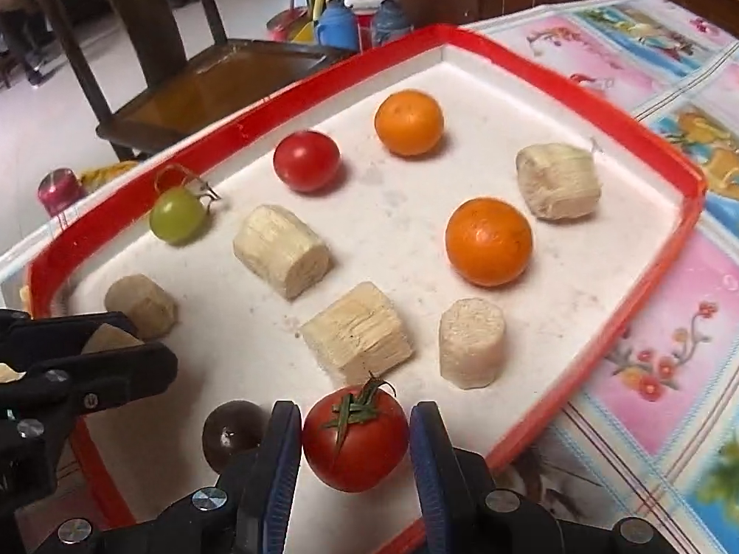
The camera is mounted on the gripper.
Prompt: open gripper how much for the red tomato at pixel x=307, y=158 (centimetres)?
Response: About 3.0 cm

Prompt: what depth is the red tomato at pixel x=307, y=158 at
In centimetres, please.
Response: About 20.3 cm

